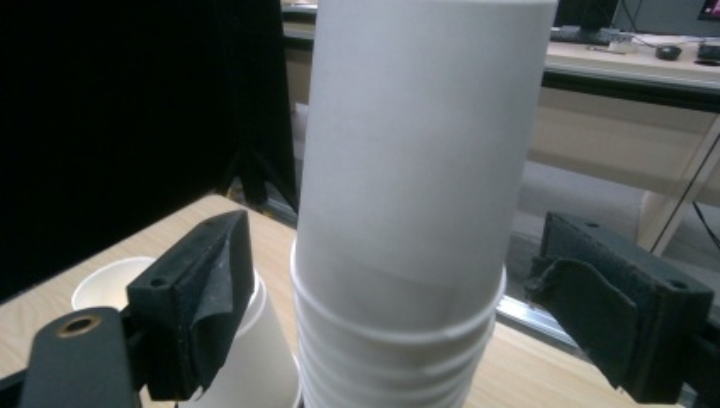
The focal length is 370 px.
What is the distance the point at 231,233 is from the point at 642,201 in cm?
196.0

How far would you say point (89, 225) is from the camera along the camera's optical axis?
1.02m

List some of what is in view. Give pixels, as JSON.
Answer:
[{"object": "top cup", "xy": [425, 160]}]

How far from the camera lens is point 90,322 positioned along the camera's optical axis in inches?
2.44

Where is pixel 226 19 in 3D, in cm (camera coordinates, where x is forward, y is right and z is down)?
(119.4, -43.2, -60.0)

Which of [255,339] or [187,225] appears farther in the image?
[187,225]

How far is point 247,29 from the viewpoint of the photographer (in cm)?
122.7

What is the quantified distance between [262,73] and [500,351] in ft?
3.96

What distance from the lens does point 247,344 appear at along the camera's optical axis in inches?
8.35

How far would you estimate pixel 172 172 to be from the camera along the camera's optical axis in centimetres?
122.7

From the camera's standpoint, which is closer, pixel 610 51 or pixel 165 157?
pixel 165 157

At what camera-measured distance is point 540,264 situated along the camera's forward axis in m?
0.10

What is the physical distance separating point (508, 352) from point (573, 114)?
1179mm

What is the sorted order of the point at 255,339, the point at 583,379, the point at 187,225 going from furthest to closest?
the point at 187,225
the point at 583,379
the point at 255,339

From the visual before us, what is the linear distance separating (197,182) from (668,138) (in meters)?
1.62

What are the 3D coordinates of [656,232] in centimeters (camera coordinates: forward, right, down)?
(138.2, 112.1, 10.6)

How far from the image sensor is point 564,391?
15.80 inches

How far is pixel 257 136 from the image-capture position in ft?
4.79
